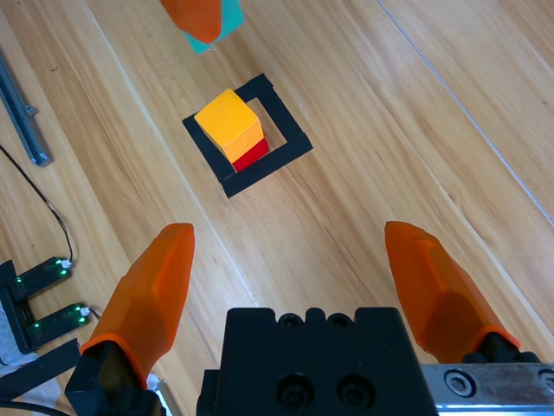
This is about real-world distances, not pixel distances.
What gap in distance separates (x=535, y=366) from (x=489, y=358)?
1.0 cm

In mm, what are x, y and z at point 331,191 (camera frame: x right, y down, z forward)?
(56, -24, 344)

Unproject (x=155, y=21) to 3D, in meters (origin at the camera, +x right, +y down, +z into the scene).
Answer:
(-0.141, -0.224, 0.389)

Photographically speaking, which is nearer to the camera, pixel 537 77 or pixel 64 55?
pixel 537 77

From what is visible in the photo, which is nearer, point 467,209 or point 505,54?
point 467,209

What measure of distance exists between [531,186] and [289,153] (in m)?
0.242

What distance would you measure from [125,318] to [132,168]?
0.995 ft

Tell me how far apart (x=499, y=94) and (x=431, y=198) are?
0.136 meters

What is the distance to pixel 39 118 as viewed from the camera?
37.7 centimetres

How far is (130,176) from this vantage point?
1.178 feet

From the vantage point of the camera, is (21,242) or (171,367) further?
(21,242)

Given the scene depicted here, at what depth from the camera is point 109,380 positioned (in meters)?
0.078

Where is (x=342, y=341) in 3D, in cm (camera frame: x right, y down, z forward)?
(1.5, 2.8, 7.5)

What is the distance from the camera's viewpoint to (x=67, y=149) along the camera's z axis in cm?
36.8

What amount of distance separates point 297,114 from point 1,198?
332 millimetres

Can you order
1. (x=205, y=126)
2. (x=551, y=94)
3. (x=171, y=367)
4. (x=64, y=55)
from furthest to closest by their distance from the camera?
1. (x=64, y=55)
2. (x=551, y=94)
3. (x=171, y=367)
4. (x=205, y=126)

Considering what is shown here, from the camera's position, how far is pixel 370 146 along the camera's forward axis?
349mm

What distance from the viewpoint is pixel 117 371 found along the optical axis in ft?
0.269

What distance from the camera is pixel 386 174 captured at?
1.127 feet

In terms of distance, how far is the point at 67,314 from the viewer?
1.072 feet

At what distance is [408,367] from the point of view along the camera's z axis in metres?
0.069

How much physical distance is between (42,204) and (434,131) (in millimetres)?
421

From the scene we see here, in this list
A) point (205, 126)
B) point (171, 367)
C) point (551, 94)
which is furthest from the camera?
point (551, 94)
